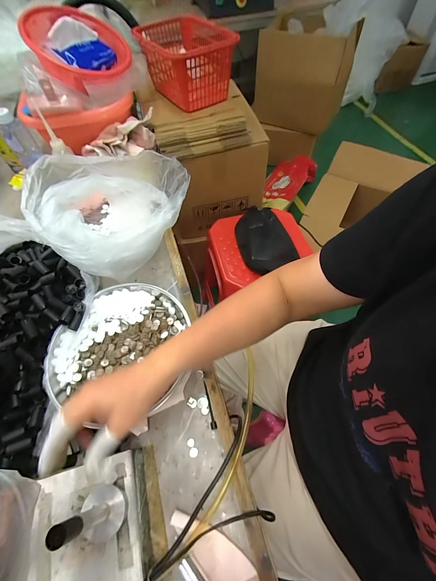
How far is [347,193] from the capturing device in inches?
46.89

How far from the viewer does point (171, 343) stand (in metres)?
0.310

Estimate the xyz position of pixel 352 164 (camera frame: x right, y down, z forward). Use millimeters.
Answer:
(626, -589, 1190)

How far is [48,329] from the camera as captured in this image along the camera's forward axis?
16.44 inches

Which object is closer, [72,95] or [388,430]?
[388,430]

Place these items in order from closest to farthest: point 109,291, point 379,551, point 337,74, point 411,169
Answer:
point 379,551 < point 109,291 < point 411,169 < point 337,74

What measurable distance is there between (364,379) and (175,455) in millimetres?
277

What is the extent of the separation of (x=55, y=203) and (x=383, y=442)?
1.863 ft

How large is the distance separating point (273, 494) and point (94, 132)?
85.6 cm

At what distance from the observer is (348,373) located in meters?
0.268

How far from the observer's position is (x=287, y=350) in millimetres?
475

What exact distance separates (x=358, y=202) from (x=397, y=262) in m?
1.104

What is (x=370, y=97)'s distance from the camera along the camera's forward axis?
1.886 m

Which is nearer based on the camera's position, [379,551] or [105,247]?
[379,551]

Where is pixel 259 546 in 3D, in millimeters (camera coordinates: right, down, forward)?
(47, 292, 291)

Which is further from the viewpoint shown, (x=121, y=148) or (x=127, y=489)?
(x=121, y=148)

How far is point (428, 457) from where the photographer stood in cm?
20.1

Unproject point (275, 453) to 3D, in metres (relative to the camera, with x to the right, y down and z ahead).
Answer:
(0.102, 0.287, 0.449)

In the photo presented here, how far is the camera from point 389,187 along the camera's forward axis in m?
1.233

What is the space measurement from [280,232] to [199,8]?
1453mm

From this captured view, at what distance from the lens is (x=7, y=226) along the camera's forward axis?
475 mm

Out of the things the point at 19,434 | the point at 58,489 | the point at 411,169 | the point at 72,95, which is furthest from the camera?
the point at 411,169

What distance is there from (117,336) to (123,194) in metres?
0.309
